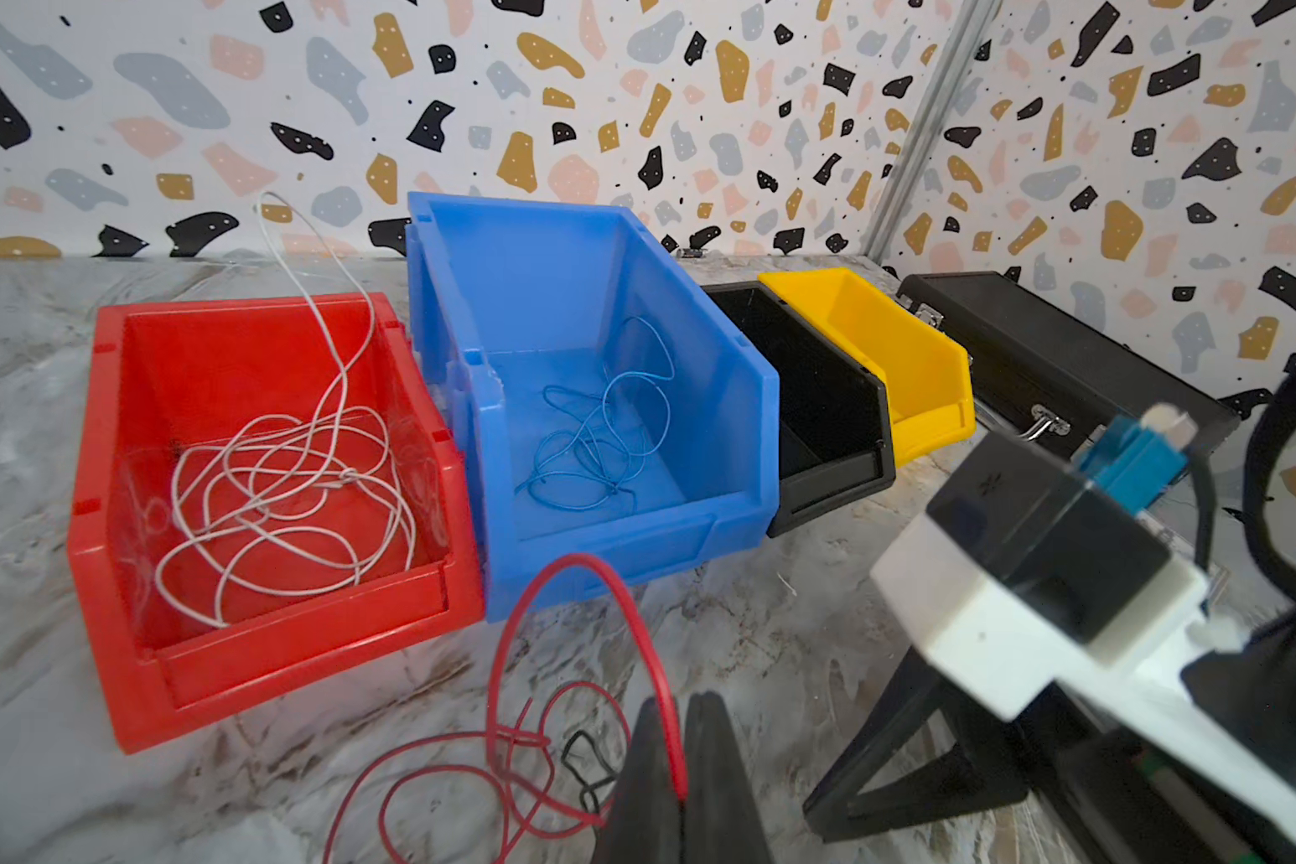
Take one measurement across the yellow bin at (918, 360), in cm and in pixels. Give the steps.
True span ≈ 18.4 cm
Edges: (827, 269), (957, 441)
Span in pixels = √((957 - 827)² + (441 - 269)²) = 216 px
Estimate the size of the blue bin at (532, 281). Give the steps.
True span ≈ 24.2 cm
Edges: (553, 203), (654, 577)
Span in pixels = √((654 - 553)² + (577 - 203)²) = 387 px
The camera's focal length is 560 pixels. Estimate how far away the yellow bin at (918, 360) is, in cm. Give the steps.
Distance from the camera = focal length × true span / span in pixels = 560 × 18.4 / 216 = 47.7 cm
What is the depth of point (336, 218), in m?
0.487
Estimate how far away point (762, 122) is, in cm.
66.2
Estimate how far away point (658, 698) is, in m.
0.089
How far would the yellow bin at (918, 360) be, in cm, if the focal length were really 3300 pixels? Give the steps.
Distance from the camera = focal length × true span / span in pixels = 3300 × 18.4 / 216 = 281.1 cm
